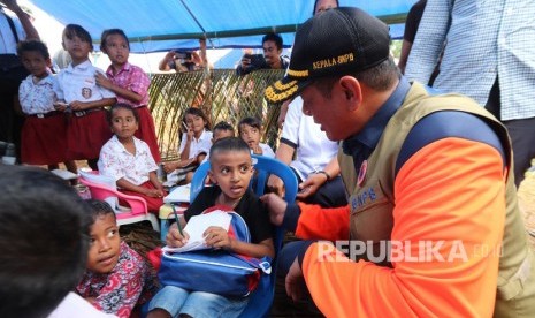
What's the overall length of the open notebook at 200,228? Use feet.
Somewhere around 0.7ft.

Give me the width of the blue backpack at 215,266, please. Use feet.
My estimate is 1.1ft.

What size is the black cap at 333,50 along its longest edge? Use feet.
Somewhere around 0.9ft.

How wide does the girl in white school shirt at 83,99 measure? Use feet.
Somewhere near 1.1ft.

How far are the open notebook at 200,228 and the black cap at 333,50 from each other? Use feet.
About 2.4ft.

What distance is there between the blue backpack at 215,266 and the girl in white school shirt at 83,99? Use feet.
Looks like 5.7ft.

